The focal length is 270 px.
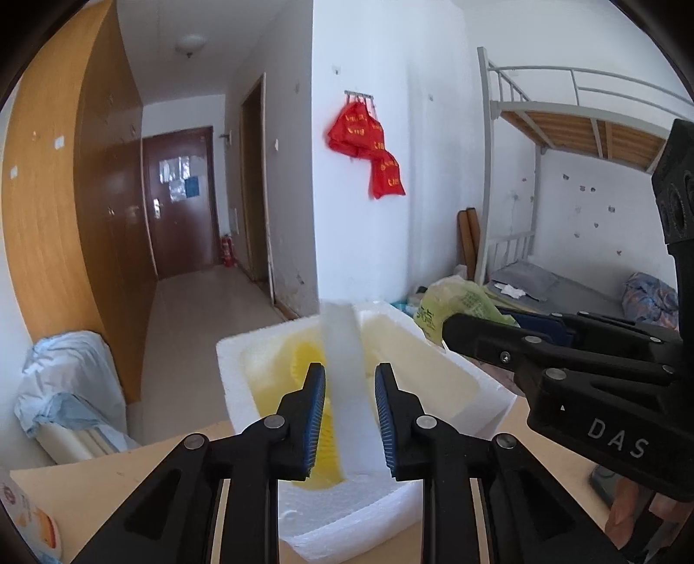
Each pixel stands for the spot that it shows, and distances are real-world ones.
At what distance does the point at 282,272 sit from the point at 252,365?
1.830 metres

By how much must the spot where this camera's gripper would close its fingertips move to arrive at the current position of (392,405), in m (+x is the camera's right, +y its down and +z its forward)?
(0.016, 0.001, -0.043)

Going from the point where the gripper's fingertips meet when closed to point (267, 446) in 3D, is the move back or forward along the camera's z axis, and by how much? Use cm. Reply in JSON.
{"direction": "back", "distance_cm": 6.3}

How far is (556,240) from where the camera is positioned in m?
1.571

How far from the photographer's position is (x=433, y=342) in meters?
0.130

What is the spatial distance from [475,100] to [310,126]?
1738 mm

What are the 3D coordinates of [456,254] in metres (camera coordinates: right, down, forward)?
(0.960, -0.423, 2.227)

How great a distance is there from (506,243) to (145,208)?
3979 millimetres

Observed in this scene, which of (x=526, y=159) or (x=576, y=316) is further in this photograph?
(x=526, y=159)

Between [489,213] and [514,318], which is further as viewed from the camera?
[489,213]

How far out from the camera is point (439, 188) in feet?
5.984

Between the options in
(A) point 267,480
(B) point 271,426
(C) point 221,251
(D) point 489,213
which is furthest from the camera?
(C) point 221,251

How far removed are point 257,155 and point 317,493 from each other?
2716 mm

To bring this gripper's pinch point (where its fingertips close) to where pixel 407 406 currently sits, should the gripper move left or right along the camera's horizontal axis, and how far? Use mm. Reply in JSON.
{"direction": "right", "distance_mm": 21}

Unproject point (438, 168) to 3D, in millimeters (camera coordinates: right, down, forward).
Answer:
(671, -999, 1752)

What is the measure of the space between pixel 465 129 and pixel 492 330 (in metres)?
2.431

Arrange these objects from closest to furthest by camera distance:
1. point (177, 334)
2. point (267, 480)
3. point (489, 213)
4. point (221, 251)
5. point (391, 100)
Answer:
point (267, 480), point (489, 213), point (391, 100), point (177, 334), point (221, 251)

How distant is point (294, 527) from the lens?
0.271ft

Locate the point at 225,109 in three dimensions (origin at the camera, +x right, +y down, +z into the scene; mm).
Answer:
(-1662, -2593, 2618)

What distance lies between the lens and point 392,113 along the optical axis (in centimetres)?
135.9

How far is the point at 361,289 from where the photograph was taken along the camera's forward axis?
1.733 meters

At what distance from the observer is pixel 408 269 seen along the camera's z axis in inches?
75.57

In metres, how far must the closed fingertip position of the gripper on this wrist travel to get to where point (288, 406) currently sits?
0.047

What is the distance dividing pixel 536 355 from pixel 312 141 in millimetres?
1417

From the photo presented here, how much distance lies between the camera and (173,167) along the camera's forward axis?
2627 millimetres

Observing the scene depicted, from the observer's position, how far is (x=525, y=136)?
4.828ft
